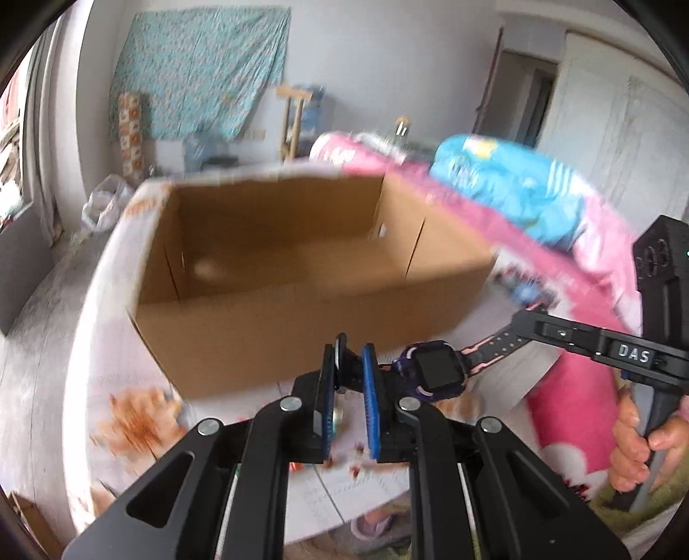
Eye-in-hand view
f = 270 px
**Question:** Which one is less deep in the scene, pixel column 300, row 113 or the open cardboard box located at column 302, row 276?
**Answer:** open cardboard box located at column 302, row 276

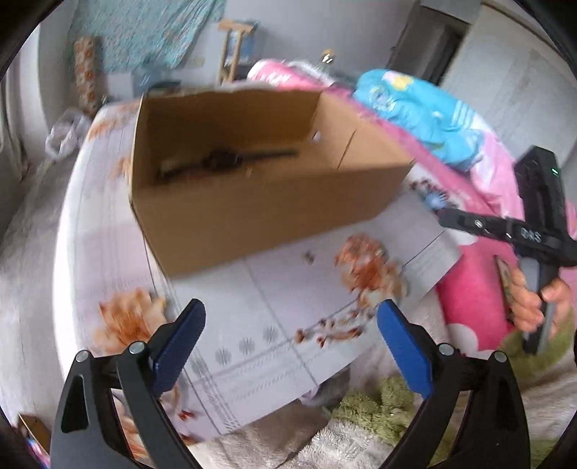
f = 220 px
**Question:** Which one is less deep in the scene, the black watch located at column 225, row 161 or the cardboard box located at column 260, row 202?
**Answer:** cardboard box

